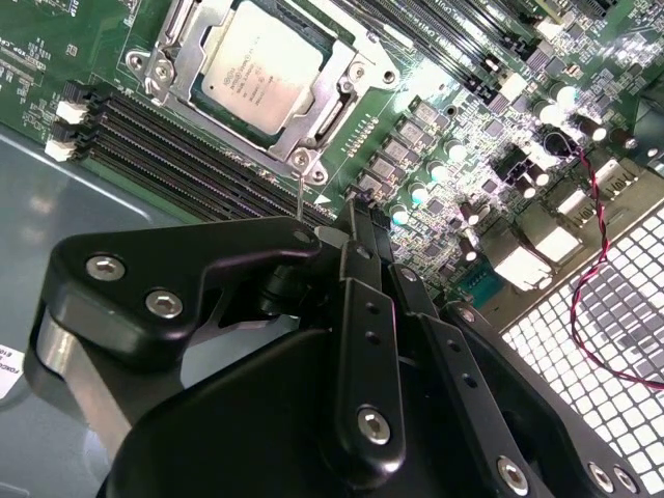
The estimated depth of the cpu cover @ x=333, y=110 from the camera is 180 mm.
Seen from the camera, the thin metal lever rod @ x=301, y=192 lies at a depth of 205 mm.
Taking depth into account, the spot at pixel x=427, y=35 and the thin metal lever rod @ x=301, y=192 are 89 mm apart.
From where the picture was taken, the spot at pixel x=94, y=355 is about 69 mm away.
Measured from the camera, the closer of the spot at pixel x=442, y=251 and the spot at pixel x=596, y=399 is the spot at pixel x=596, y=399.
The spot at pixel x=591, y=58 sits 171 mm from the camera.
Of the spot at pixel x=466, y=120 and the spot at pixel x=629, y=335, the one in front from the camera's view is the spot at pixel x=629, y=335.
